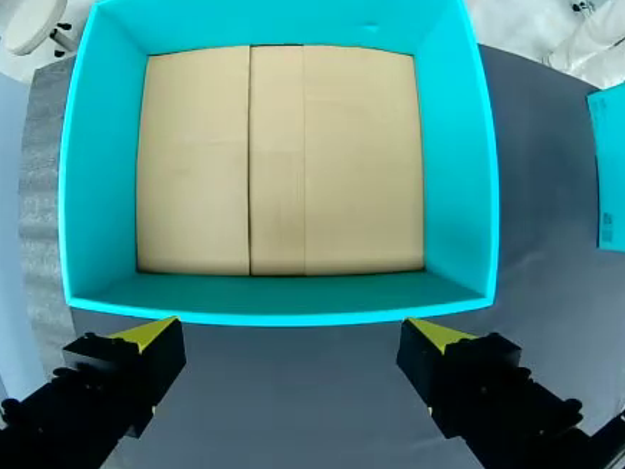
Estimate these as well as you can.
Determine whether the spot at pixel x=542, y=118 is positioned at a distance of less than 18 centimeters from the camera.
no
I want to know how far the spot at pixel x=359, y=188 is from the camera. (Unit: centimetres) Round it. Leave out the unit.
34
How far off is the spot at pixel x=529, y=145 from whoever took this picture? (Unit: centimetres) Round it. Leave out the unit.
36
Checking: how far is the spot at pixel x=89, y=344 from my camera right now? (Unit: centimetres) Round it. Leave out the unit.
6
